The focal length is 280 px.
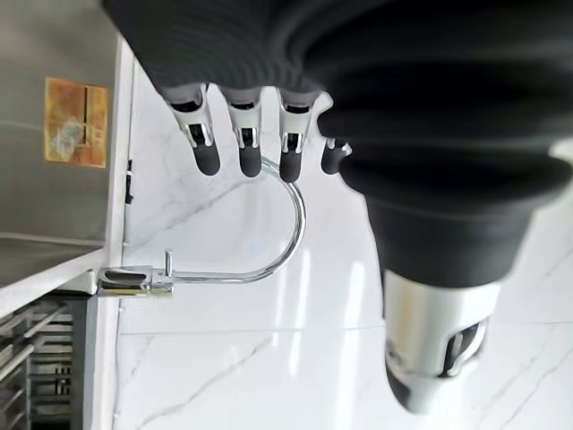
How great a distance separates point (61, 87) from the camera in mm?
383

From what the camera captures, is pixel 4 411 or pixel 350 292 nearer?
pixel 4 411

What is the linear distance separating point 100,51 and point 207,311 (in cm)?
47.1

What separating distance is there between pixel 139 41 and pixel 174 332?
60.3cm

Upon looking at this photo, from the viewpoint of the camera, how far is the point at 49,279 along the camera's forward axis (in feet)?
0.852

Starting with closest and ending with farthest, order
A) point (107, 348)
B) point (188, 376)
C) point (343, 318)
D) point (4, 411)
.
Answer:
1. point (4, 411)
2. point (107, 348)
3. point (188, 376)
4. point (343, 318)

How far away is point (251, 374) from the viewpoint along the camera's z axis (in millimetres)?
630

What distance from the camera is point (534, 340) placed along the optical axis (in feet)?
2.561

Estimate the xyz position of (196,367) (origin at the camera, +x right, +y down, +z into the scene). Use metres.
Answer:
(-0.200, 0.286, 0.596)

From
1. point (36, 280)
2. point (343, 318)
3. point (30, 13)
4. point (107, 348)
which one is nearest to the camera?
point (36, 280)

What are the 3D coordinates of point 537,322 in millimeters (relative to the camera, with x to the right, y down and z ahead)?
(682, 249, 772)

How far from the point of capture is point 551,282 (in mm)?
761

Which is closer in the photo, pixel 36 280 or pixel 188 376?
pixel 36 280

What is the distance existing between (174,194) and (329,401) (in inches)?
23.67

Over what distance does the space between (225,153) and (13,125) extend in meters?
0.302

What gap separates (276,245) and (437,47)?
570 mm

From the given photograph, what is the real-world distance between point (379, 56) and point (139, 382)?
0.696 metres

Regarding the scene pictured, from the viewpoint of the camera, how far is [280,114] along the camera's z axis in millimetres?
145

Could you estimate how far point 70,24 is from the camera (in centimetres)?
37.8

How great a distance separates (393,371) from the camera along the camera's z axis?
7.4 cm

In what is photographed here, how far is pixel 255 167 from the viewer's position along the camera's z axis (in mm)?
194

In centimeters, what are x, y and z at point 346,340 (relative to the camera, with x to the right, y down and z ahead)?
(13.2, 26.1, 67.7)
